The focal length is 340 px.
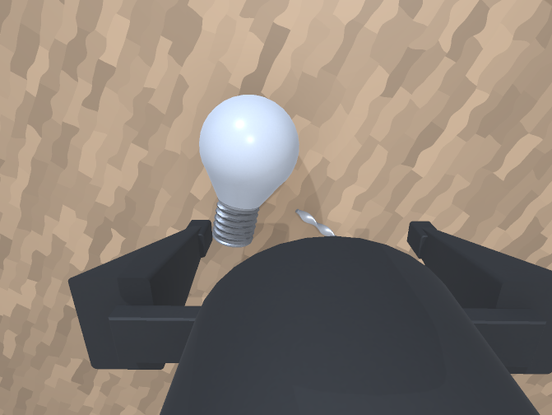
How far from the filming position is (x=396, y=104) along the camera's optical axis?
20.3cm

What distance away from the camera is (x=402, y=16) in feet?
0.608

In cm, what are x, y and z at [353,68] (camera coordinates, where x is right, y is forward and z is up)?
(4.5, 19.7, 8.1)

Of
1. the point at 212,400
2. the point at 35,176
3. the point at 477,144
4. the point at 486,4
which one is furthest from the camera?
the point at 35,176

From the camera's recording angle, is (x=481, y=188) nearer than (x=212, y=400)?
No

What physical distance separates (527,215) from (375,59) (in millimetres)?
145

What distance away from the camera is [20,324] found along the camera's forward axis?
287 millimetres

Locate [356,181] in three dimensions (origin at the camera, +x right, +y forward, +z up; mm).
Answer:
(53, 222, 17)

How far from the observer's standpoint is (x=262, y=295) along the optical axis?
0.198ft

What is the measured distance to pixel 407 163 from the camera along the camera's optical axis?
0.706ft

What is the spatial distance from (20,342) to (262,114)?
29.4cm

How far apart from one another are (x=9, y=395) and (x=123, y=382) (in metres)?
0.115

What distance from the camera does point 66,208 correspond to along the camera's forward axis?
24.4 centimetres

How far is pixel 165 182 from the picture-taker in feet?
0.759

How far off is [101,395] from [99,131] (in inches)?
9.54

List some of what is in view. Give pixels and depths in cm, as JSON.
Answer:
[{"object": "bulb", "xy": [246, 161], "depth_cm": 16.6}]

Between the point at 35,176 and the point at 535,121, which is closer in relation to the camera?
the point at 535,121

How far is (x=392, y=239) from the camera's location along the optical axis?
235 millimetres
